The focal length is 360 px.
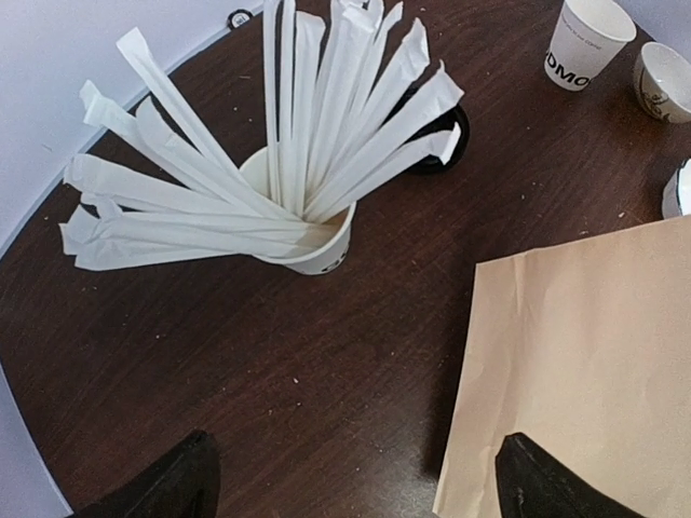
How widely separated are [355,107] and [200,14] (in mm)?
409

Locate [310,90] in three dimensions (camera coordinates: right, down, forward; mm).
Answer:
(-24, -98, 180)

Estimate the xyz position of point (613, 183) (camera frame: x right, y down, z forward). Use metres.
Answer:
(0.291, -0.097, 0.330)

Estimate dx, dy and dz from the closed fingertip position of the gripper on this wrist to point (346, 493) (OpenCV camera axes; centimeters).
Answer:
(-0.9, 15.1, 19.6)

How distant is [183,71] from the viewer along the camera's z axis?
0.400 metres

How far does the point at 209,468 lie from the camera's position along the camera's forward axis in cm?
9.0

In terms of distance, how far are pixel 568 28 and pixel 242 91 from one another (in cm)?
37.6

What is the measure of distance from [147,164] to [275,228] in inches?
10.27

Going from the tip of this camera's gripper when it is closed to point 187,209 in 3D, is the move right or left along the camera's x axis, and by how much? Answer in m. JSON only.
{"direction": "left", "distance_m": 0.087}

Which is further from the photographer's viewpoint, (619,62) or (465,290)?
(619,62)

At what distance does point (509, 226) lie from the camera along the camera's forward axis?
329 mm

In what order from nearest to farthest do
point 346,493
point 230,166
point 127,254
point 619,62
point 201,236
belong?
1. point 127,254
2. point 201,236
3. point 230,166
4. point 346,493
5. point 619,62

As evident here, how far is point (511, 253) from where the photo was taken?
0.324 meters

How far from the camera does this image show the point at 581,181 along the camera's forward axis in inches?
13.12

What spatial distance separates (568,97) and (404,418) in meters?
0.406

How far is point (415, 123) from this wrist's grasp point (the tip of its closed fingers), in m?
0.124

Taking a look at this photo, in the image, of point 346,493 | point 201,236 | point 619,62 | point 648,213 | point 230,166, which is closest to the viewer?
point 201,236

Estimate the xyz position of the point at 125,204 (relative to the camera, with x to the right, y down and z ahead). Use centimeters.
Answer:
(-10.2, -2.9, 13.8)

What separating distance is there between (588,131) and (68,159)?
2.266 ft

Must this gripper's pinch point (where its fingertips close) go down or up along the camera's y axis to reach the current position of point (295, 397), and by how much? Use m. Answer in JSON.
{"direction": "down", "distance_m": 0.062}

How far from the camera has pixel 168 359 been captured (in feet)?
1.063

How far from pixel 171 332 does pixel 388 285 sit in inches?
8.65

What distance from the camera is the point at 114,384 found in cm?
32.2

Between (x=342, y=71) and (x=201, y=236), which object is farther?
(x=201, y=236)

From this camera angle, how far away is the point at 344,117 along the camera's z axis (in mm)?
177

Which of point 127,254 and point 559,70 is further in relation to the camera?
point 559,70

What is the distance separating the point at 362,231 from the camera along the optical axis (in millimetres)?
336
